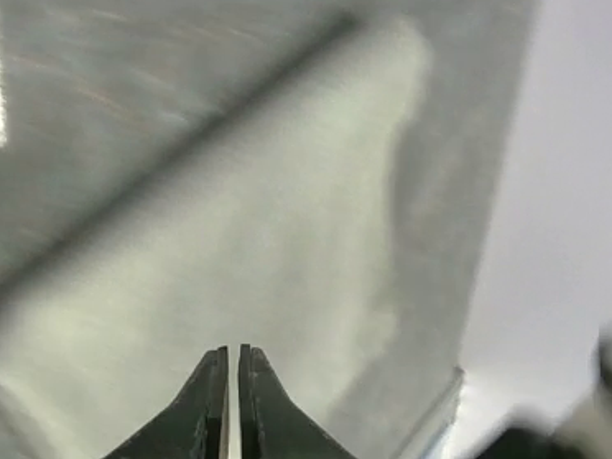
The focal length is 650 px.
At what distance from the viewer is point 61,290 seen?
200mm

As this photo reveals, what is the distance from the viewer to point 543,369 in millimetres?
751

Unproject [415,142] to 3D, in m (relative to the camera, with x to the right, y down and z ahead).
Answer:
(0.070, -0.056, 0.435)

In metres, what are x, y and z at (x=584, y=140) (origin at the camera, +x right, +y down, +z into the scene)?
(0.262, -0.083, 0.645)

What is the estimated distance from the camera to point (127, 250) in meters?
0.222

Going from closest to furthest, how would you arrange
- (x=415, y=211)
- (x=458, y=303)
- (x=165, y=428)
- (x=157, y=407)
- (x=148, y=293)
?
(x=165, y=428) < (x=148, y=293) < (x=157, y=407) < (x=415, y=211) < (x=458, y=303)

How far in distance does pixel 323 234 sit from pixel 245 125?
0.349 ft

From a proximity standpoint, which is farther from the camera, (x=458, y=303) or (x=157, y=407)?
(x=458, y=303)

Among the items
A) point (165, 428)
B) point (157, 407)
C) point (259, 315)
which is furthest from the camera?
point (259, 315)

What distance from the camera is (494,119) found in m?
0.580

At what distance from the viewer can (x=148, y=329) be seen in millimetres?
244

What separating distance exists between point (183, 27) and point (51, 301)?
0.101 metres

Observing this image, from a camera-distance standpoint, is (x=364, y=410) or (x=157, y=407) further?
(x=364, y=410)

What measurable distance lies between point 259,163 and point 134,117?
0.079 metres

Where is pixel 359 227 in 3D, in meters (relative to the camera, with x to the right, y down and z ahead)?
(0.031, 0.000, 0.394)

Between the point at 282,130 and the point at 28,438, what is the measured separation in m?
0.164

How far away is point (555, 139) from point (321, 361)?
380 millimetres

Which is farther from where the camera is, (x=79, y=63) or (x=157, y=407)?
(x=157, y=407)

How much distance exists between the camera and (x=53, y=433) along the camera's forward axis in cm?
20.7

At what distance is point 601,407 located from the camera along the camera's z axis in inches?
9.80

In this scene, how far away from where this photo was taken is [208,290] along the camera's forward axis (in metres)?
0.273

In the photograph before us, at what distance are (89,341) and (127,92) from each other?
0.085 m

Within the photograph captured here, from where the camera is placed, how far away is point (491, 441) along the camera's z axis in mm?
257
